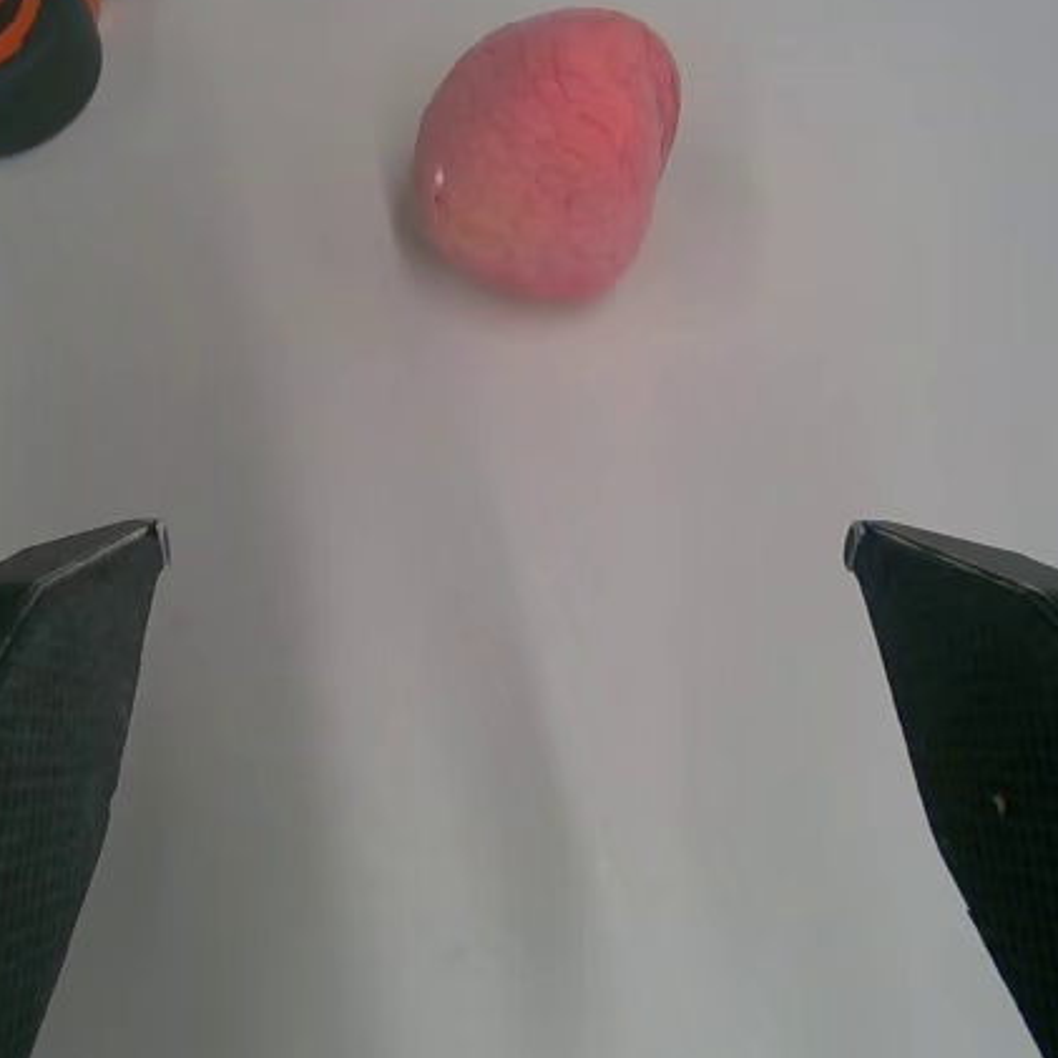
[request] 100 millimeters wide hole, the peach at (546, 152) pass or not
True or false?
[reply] true
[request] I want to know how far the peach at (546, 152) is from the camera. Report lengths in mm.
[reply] approximately 201 millimeters
